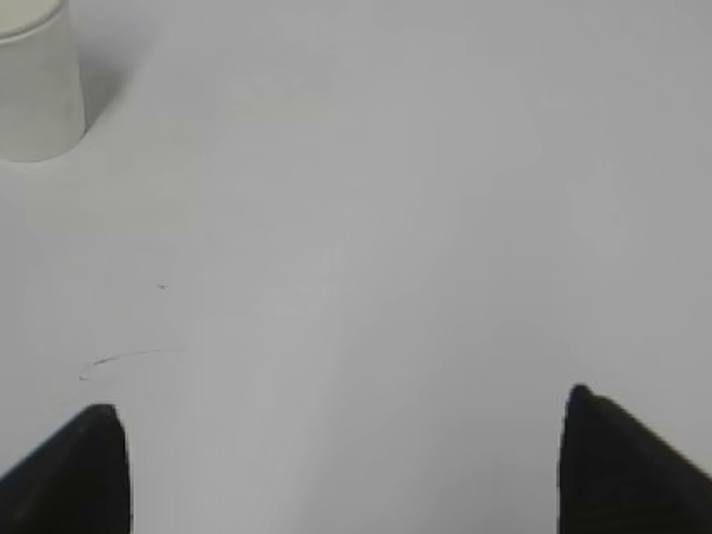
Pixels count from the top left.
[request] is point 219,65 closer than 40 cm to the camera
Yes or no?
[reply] No.
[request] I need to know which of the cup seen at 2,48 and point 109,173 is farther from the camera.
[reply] Point 109,173.
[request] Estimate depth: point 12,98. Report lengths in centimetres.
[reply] 40.2 cm.
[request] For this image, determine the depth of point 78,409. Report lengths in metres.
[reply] 0.359 m.
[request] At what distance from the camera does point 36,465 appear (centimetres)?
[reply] 9.6 cm.
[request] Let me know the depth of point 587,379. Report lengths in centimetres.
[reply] 38.2 cm.
